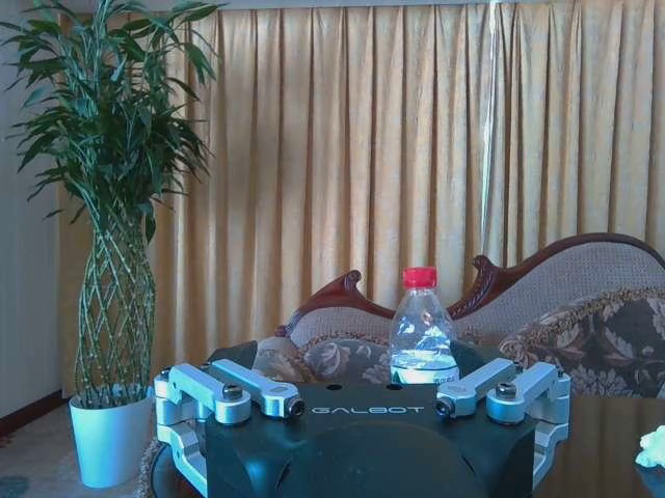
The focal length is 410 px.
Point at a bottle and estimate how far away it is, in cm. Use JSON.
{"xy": [421, 332], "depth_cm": 38.4}
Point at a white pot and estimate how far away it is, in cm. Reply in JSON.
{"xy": [111, 436], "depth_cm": 166.2}
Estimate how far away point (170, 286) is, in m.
2.426
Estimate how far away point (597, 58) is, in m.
2.258
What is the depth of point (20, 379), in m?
2.211
